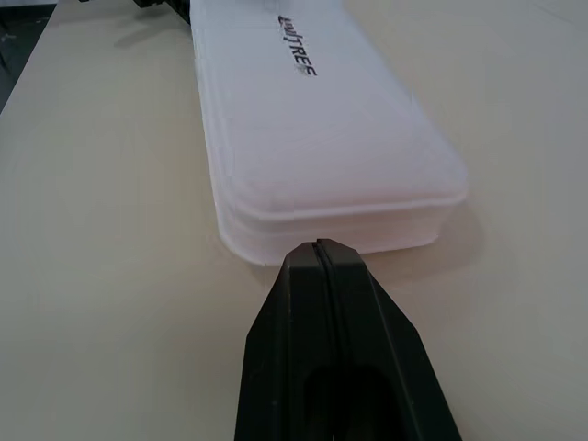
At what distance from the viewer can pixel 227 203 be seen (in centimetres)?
10.3

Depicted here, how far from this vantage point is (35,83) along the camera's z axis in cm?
20.0

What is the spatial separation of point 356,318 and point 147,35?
24.6cm

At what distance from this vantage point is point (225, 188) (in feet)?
0.34

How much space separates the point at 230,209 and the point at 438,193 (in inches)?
2.46

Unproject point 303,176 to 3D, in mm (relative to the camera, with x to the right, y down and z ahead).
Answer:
(4, -13, 105)

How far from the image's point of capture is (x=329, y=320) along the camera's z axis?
0.204 ft

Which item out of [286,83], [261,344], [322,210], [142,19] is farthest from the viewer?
[142,19]

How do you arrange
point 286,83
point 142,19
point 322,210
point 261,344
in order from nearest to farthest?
point 261,344
point 322,210
point 286,83
point 142,19

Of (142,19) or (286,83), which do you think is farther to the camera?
(142,19)

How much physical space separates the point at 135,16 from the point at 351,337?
0.28 metres

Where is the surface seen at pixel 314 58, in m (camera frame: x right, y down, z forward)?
(0.011, -0.069, 0.153)

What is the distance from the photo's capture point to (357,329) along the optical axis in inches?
2.38

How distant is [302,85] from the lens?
0.14 meters

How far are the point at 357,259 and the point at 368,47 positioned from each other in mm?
131

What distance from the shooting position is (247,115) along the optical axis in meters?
0.12

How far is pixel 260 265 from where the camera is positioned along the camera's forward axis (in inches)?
4.81

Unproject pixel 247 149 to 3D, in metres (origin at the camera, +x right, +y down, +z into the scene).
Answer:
(-0.013, -0.022, 0.111)

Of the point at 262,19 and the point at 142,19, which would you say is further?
the point at 142,19

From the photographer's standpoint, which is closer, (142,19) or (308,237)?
(308,237)

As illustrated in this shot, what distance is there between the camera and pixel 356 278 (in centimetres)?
6.9

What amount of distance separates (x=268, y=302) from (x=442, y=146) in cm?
8.6
